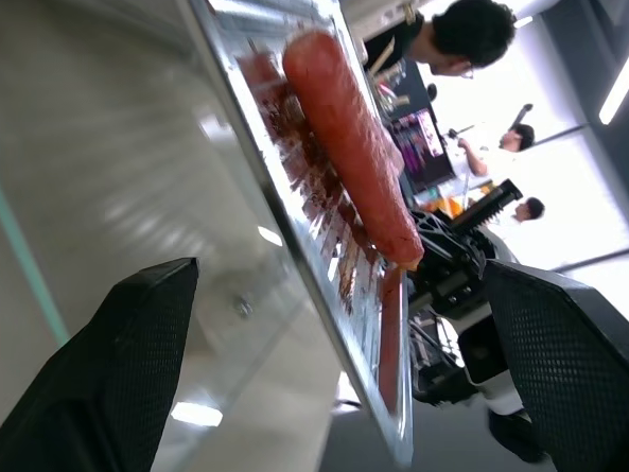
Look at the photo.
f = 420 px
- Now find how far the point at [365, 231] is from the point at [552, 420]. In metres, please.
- About 0.103 metres
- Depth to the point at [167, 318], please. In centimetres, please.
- About 8.1 centimetres
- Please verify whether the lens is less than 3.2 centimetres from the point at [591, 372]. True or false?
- False
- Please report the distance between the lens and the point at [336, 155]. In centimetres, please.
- About 14.1 centimetres
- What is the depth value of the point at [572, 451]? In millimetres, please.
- About 67 millimetres
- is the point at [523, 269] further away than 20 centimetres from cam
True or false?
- False
